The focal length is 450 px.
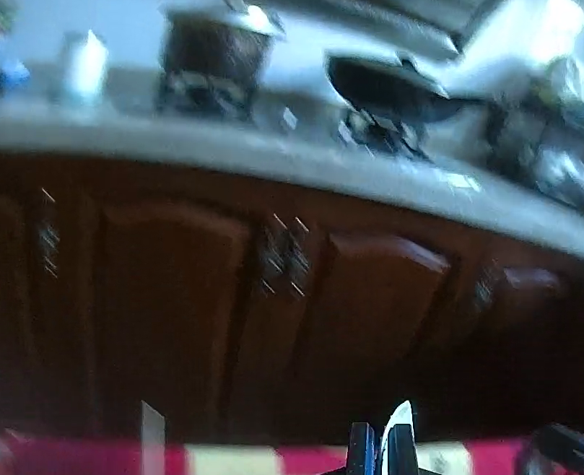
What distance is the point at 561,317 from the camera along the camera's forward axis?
37.27 inches

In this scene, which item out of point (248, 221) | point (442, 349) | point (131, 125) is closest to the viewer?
point (131, 125)

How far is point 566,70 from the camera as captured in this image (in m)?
1.059

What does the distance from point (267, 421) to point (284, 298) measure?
0.325 meters

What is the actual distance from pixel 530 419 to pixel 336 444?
1.809 feet

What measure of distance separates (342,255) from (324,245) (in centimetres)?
3.9

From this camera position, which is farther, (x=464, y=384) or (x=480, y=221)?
(x=464, y=384)

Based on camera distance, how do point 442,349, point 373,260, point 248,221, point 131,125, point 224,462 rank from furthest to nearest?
point 442,349, point 373,260, point 248,221, point 131,125, point 224,462

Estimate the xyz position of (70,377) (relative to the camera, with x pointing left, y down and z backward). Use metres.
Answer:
(0.470, 0.258, -0.808)

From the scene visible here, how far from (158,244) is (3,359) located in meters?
0.437

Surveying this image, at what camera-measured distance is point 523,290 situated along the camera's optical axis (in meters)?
0.889

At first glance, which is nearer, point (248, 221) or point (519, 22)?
point (248, 221)

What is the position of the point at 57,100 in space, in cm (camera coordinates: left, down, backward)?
(45.1, -27.8, -74.0)

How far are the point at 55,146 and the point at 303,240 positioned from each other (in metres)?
0.448

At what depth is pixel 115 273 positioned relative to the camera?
0.739 meters

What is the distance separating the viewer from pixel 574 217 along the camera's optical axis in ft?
3.265

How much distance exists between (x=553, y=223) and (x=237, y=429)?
0.830 metres

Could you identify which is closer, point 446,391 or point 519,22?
point 446,391

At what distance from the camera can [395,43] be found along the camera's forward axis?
1.178 meters

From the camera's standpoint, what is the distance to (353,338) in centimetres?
87.7

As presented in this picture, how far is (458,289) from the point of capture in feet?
2.825

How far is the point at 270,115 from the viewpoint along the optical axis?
3.078 feet

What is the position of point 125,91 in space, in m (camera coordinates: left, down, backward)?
(0.385, -0.343, -0.931)
